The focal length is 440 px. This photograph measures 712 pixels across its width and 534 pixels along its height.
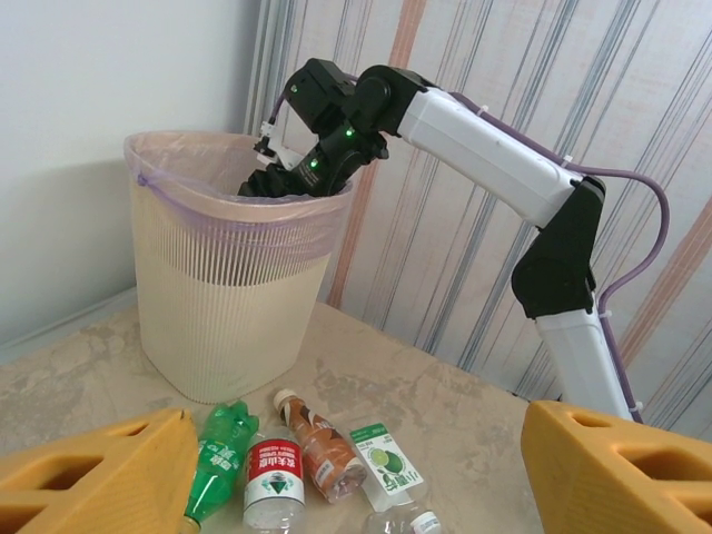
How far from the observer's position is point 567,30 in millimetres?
619

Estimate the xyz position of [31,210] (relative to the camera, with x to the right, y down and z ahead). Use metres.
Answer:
(-0.453, -0.076, 0.608)

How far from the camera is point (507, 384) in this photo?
2.724ft

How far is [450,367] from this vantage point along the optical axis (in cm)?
78.1

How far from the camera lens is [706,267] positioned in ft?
2.09

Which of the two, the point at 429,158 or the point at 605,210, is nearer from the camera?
the point at 605,210

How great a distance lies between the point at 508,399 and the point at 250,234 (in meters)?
0.54

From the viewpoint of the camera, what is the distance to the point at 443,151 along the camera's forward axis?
1.442 ft

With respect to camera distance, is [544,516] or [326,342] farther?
[326,342]

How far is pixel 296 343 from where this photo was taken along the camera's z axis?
621 millimetres

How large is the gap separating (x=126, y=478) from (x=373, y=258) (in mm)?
806

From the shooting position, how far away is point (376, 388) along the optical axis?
68.7 cm

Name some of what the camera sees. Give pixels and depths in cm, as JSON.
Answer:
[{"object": "liner bag", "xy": [239, 217], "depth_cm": 43.8}]

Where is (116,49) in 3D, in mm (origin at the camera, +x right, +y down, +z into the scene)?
(-341, -311, 621)

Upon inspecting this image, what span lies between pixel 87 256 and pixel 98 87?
274 mm

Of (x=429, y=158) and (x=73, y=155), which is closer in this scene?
(x=73, y=155)

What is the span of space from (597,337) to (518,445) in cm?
31.0

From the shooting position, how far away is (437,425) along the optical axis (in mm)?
648
